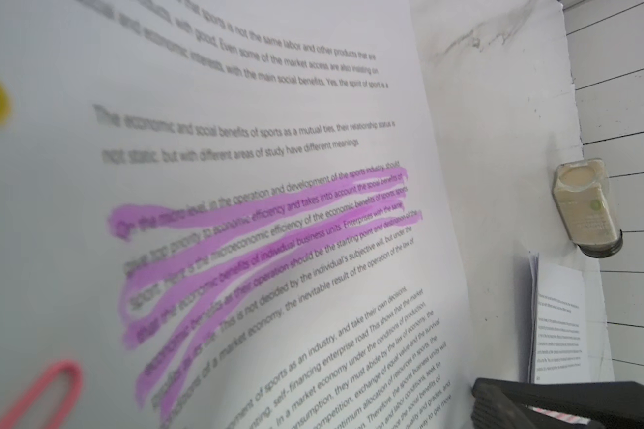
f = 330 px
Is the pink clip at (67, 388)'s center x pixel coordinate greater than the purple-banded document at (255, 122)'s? no
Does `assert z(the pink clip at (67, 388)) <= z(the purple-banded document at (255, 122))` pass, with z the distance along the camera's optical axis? yes
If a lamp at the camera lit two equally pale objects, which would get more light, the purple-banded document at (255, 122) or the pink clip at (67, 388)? the pink clip
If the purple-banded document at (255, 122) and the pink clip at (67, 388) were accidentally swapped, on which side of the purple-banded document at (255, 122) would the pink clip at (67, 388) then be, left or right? right
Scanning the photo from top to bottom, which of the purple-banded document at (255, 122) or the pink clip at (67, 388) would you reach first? the purple-banded document
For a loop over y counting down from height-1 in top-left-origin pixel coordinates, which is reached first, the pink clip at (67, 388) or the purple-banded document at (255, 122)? the pink clip
